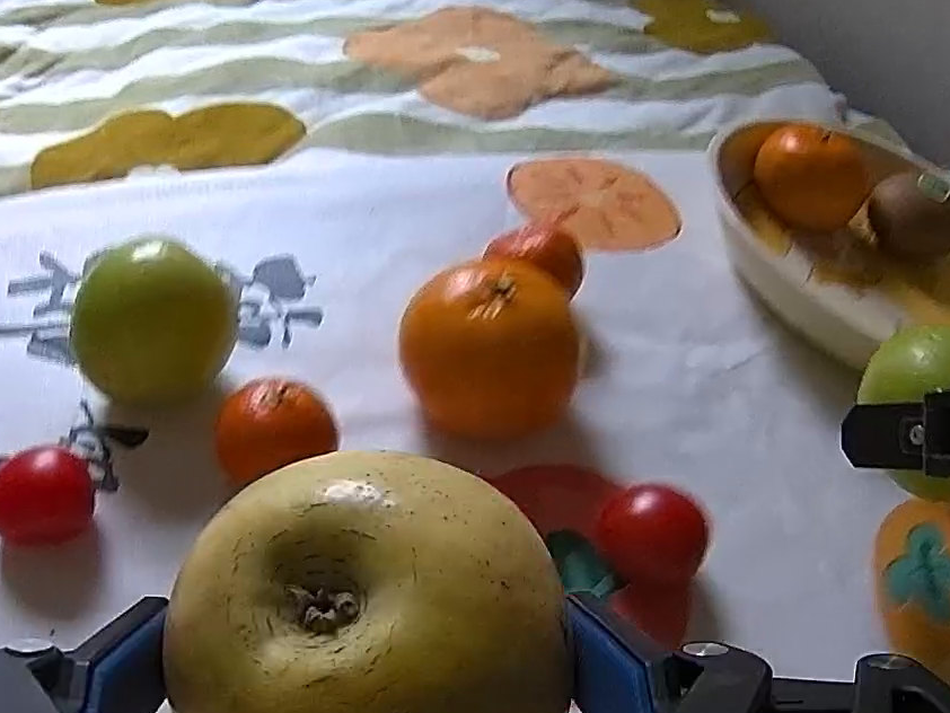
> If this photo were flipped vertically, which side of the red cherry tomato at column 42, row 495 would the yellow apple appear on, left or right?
right
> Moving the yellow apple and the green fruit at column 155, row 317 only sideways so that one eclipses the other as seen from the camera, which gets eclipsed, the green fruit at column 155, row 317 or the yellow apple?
the green fruit
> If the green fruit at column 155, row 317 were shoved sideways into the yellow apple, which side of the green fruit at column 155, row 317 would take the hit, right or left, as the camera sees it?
right
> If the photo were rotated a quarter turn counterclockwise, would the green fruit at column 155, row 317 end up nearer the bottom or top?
bottom
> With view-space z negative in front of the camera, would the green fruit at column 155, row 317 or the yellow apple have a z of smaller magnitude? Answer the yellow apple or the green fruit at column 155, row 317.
the yellow apple
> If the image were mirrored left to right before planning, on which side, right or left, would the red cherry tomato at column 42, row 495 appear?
right
